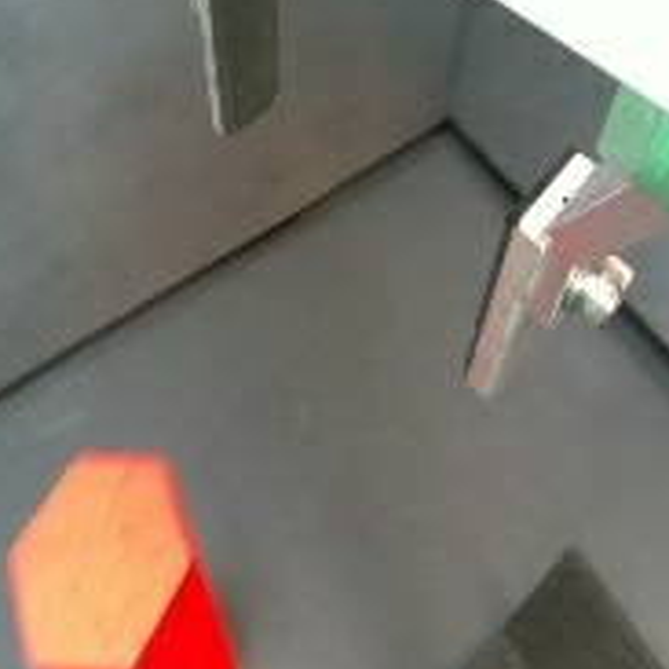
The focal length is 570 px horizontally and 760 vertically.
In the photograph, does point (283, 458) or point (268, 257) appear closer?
point (283, 458)

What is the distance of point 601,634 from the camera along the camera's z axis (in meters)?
0.216

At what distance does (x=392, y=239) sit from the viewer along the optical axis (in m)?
0.348

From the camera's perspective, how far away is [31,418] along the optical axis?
288 mm

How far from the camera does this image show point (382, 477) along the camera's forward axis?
278 millimetres

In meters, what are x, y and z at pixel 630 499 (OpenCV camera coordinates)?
(0.141, 0.059, 0.275)

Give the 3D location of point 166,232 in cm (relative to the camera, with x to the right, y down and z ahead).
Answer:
(-9.3, -4.3, 31.5)

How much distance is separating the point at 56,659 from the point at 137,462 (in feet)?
0.145

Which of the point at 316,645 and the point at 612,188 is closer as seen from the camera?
the point at 612,188

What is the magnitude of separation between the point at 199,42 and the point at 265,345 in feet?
0.428

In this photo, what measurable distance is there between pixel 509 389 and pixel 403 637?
113 millimetres

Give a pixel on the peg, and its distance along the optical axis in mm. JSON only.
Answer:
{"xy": [118, 594], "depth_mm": 152}

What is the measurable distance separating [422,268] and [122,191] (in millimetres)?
171

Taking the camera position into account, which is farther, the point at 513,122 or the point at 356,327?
the point at 513,122

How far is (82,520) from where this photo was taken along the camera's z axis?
0.160 m

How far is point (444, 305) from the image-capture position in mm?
326

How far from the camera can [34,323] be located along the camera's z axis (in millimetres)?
292

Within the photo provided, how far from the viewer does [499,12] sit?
358 millimetres
